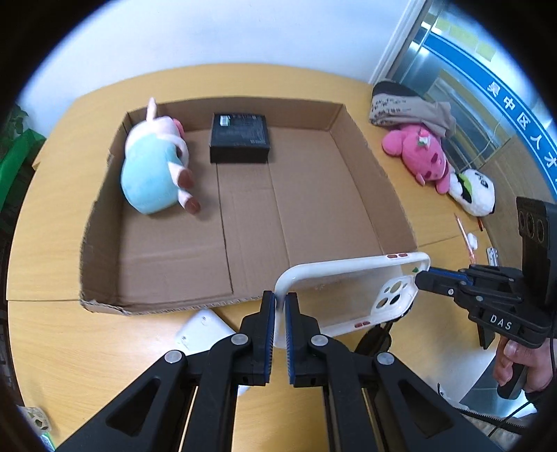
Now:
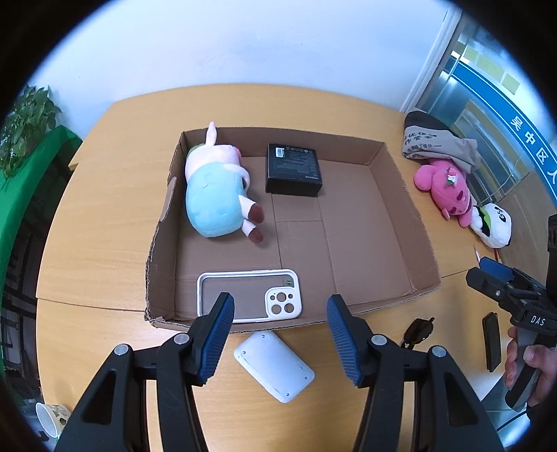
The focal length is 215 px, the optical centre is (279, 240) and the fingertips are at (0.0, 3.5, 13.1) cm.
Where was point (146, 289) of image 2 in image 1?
[80, 271]
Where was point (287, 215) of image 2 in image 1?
[233, 184]
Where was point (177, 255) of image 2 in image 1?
[119, 237]
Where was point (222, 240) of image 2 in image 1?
[162, 217]
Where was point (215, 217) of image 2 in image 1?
[145, 189]
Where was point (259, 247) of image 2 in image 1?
[200, 220]
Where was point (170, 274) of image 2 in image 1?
[111, 257]
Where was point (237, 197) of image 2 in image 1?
[166, 164]
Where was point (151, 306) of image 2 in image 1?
[85, 289]
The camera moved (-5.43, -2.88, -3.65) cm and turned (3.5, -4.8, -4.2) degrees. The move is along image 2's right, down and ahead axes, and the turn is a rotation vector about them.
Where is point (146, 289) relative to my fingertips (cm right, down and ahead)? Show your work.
Match in image 1: (80, 271)
Lens distortion: too large to triangulate
Depth by eye ~ 21.1 cm
Right of the camera ~ -15.5 cm
Down from the camera ~ 5.6 cm
Offset = (right, down, depth) - fingertips = (-15.5, 5.6, 21.1) - (0.0, 3.5, 13.1) = (-15.5, 2.1, 8.0) cm
If I closed now, would that point be between the fingertips? no
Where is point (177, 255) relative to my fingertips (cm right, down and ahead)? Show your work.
Match in image 1: (119, 237)
Lens distortion: too large to triangulate
Depth by eye ~ 30.7 cm
Right of the camera ~ -16.0 cm
Down from the camera ~ 2.3 cm
Offset = (right, down, depth) - fingertips = (-16.0, 2.3, 30.7) - (0.0, 3.5, 13.1) = (-16.0, -1.2, 17.6) cm
If I closed now, would that point be between the fingertips? no
